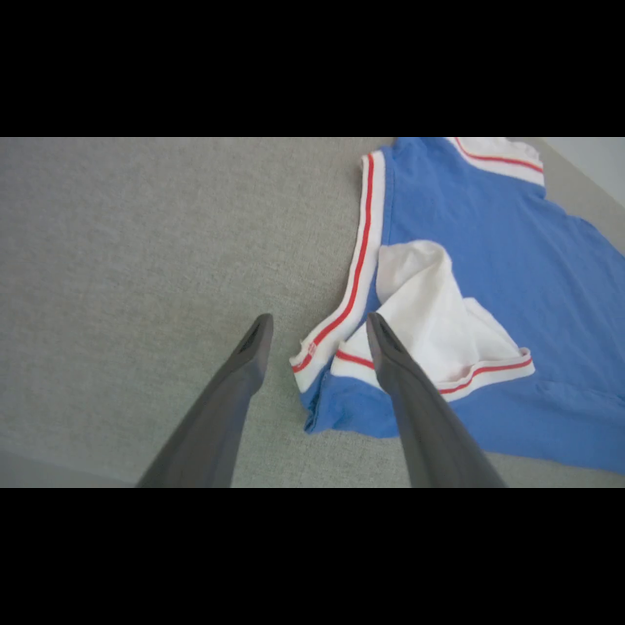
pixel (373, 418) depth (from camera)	0.148 m
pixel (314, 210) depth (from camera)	0.167 m
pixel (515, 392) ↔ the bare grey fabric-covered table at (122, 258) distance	0.306 m
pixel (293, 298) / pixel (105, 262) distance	0.111 m
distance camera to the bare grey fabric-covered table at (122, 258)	0.135 m
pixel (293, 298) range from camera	0.156 m
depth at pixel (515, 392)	0.193 m
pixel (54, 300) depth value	0.125 m
